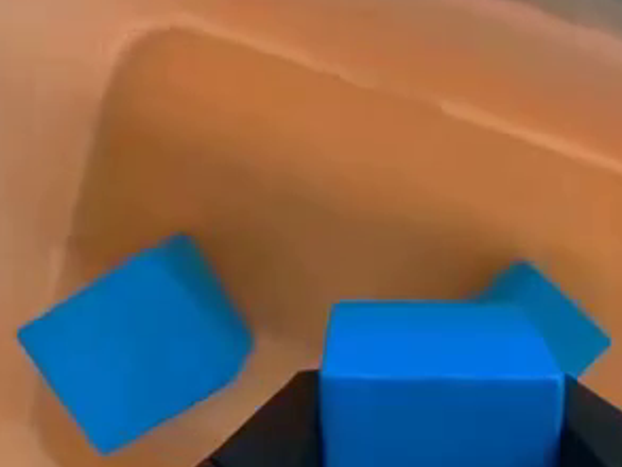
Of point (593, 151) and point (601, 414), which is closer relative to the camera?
point (601, 414)

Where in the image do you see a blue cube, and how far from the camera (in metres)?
[438,440], 0.082 metres

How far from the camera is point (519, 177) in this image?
6.00 inches

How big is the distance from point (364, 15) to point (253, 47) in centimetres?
2.5

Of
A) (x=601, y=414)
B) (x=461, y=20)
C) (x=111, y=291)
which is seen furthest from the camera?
(x=461, y=20)

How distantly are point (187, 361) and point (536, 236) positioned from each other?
81 millimetres

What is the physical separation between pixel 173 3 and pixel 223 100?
2.3cm

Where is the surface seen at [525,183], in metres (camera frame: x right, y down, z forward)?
(0.048, -0.011, 0.153)

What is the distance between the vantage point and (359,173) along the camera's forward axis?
15.5 centimetres

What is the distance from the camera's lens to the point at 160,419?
130mm

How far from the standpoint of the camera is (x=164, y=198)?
0.16 metres

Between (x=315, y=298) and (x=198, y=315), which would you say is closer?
(x=198, y=315)

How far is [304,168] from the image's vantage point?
0.512 ft

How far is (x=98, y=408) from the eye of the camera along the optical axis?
13.0cm

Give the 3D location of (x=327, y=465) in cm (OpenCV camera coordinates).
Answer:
(0.2, 2.9, 8.4)

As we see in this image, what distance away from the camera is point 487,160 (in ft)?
0.50

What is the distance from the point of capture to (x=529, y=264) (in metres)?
0.14

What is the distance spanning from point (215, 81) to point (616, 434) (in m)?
0.11
